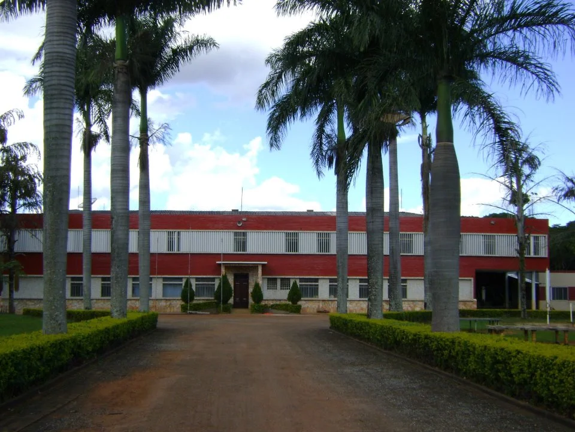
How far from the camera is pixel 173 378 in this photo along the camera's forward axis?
37.7 feet

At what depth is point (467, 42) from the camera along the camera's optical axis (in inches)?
533

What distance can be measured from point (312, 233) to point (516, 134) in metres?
29.6

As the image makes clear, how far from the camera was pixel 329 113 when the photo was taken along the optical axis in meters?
24.6

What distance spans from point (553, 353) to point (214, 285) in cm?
3517

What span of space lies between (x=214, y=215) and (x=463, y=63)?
30486 mm

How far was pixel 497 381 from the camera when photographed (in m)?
9.84

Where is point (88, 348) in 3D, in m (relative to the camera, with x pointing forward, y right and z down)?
(13.06, -4.31, 2.87)

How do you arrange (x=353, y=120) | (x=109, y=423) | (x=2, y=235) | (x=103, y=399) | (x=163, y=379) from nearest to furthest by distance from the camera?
(x=109, y=423), (x=103, y=399), (x=163, y=379), (x=353, y=120), (x=2, y=235)

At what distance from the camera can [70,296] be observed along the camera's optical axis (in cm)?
4197

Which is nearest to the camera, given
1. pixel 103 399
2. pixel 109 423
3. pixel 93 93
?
pixel 109 423

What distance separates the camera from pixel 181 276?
42.4 m

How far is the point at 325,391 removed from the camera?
33.3 ft

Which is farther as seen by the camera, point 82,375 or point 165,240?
point 165,240

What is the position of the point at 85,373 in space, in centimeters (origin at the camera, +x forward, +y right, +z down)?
(1200, -404, 314)

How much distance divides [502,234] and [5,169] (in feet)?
108

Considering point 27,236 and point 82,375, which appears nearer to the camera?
point 82,375

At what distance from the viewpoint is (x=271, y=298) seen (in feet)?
140

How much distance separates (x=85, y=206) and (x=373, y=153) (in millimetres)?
16375

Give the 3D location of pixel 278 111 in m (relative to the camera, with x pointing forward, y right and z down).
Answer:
(23.12, -0.36, -4.00)

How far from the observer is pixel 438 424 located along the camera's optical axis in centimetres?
797

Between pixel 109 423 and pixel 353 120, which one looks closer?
pixel 109 423

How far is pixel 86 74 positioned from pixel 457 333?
58.3 ft
